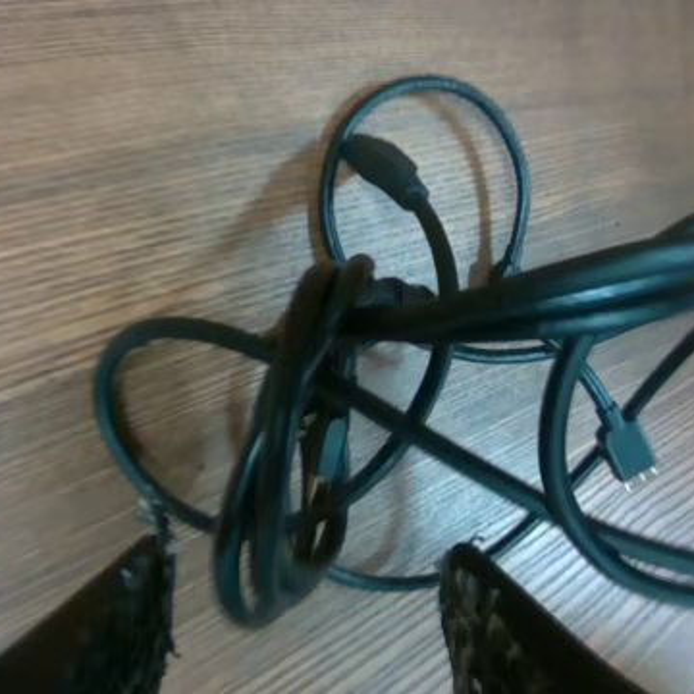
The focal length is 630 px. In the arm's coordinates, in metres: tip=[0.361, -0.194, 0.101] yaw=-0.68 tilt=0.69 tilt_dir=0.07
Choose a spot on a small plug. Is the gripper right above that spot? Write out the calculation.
Small plug: pixel (374, 155)
Spot straight below the gripper: (124, 453)
Gap right in the image ≈ 0.090 m
Gap up in the image ≈ 0.105 m
Image right, in the arm's axes = (cos(yaw), sin(yaw)) = (cos(-0.68), sin(-0.68)) = (0.778, -0.629)
Image up, in the arm's axes = (-sin(yaw), cos(yaw)) = (0.629, 0.778)
Move = gap right × image right + gap up × image up = 0.090 × (0.778, -0.629) + 0.105 × (0.629, 0.778) = (0.136, 0.025) m
Goal = tip + move = (0.361, -0.194) + (0.136, 0.025) = (0.497, -0.169) m
Length of the move = √(0.136² + 0.025²) = 0.138 m
Lined up (within 0.02 m)? 0.138 ≥ 0.02, so no
